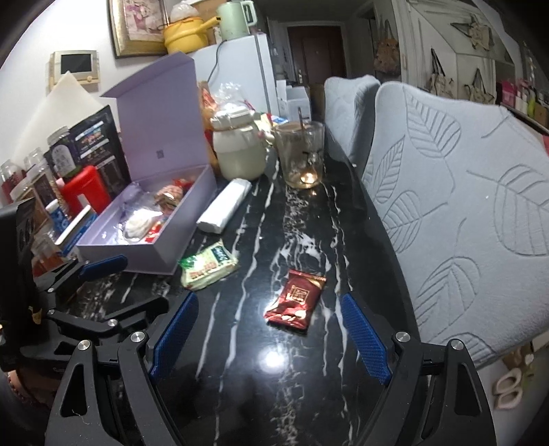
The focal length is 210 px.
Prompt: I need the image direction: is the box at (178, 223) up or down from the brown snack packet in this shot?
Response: up

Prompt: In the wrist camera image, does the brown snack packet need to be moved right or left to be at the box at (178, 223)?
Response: left

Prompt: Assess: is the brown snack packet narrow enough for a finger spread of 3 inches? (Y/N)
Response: Y

